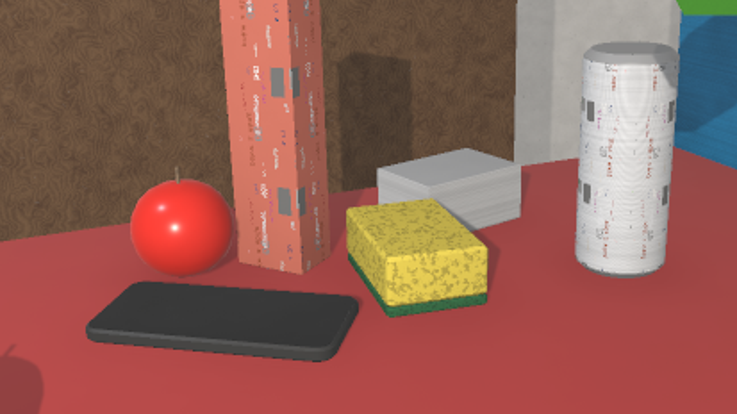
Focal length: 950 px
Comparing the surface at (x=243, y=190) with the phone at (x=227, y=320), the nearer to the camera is the phone at (x=227, y=320).
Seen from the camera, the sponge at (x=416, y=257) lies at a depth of 52.4 centimeters.
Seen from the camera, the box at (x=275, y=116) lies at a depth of 56.5 centimeters.
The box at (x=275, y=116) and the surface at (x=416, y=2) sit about 51.2 centimeters from each other.
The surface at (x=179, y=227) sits 56.2 centimeters from the camera.
